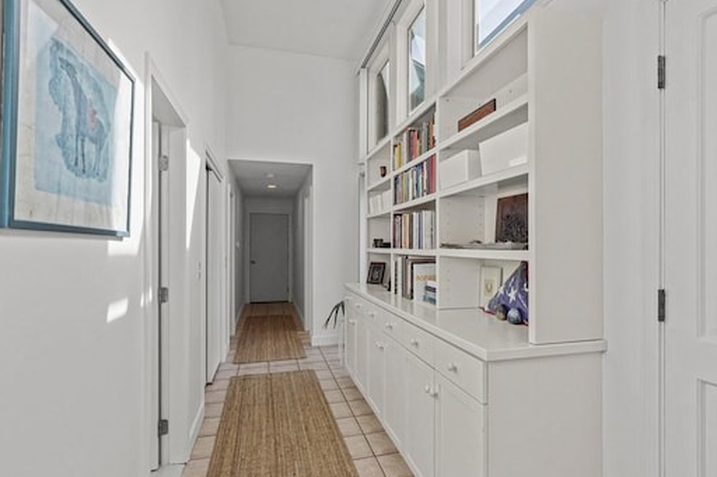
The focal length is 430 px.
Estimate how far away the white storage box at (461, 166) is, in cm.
216.6
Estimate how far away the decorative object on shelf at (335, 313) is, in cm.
513.5
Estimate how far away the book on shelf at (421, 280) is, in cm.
273.8
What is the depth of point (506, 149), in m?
1.807
